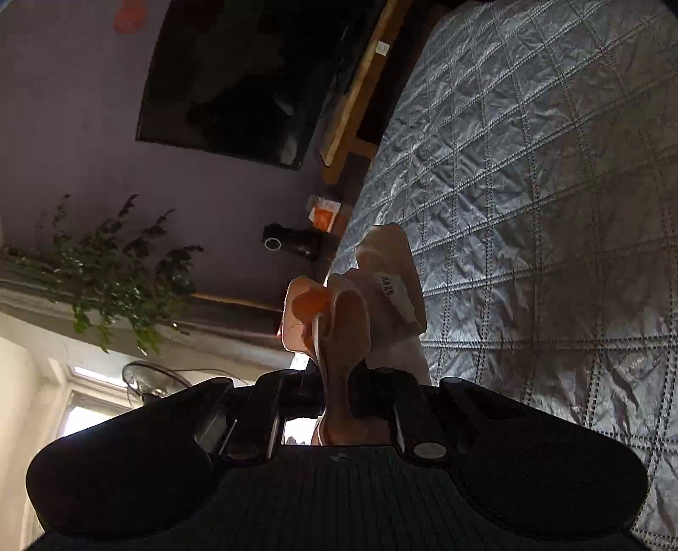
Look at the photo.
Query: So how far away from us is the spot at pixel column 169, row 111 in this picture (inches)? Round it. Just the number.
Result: 34
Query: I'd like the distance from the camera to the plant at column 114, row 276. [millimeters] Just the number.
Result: 1111
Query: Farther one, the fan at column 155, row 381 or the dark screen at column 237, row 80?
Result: fan
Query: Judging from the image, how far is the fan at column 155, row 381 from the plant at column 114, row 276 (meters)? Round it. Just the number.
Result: 0.52
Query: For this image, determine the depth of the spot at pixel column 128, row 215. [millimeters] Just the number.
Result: 1177
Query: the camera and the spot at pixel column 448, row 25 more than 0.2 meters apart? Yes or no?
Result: yes
